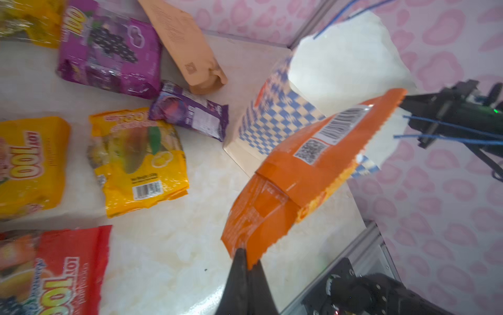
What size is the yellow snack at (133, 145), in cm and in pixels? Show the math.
True size ≈ 17.2 cm
Opposite edges: (124, 110), (149, 207)
Size in the image = √((149 − 124)² + (207 − 110)²) = 100 px
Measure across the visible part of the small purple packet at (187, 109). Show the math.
True size ≈ 15.9 cm
Opposite edges: (156, 99), (228, 122)
Size in the image = √((228 − 156)² + (122 − 99)²) = 76 px
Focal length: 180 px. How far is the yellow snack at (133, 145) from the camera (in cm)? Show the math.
Depth = focal length × true size / size in the image = 180 × 17.2 / 100 = 31.0 cm
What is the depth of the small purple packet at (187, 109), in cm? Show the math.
Depth = focal length × true size / size in the image = 180 × 15.9 / 76 = 37.7 cm
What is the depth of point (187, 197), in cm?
36.4
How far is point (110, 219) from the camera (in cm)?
29.7
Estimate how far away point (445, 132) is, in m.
0.291
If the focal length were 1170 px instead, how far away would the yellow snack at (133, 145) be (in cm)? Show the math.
Depth = focal length × true size / size in the image = 1170 × 17.2 / 100 = 201.2 cm
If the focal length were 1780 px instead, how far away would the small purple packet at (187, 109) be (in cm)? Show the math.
Depth = focal length × true size / size in the image = 1780 × 15.9 / 76 = 372.4 cm
